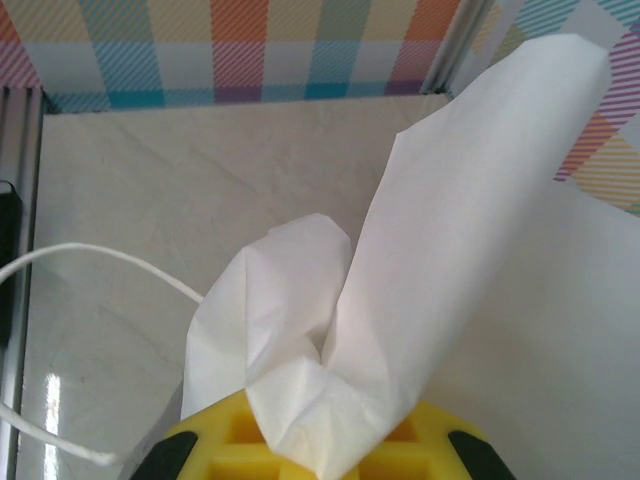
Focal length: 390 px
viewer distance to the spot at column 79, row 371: 40.3 centimetres
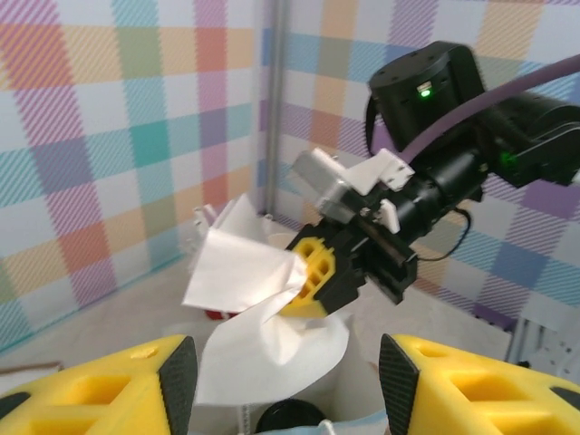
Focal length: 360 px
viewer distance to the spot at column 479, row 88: 24.9 centimetres
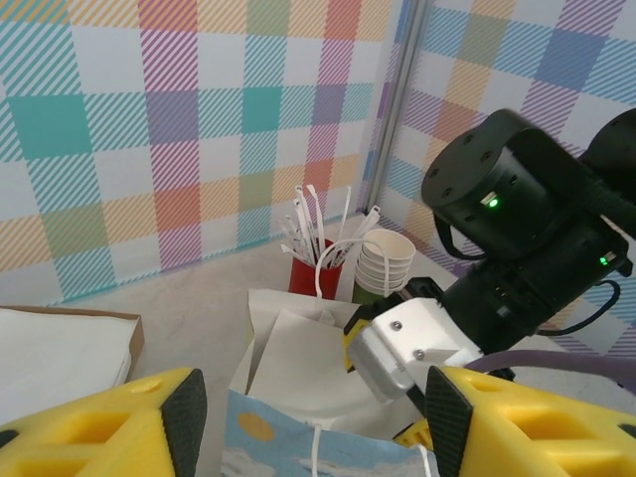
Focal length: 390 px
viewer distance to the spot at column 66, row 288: 68.1 centimetres
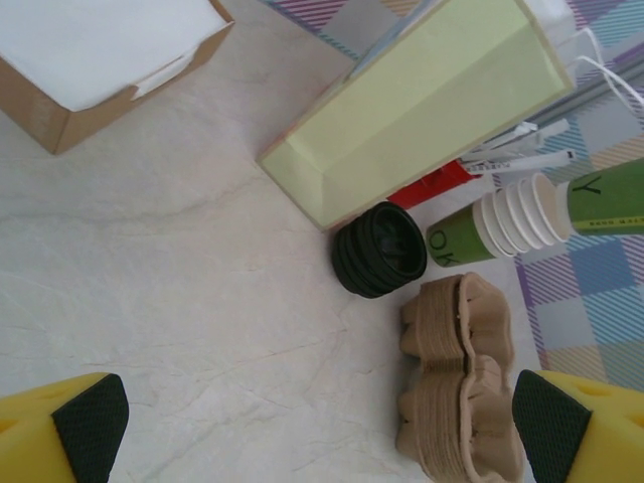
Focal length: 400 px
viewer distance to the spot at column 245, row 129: 42.7 centimetres
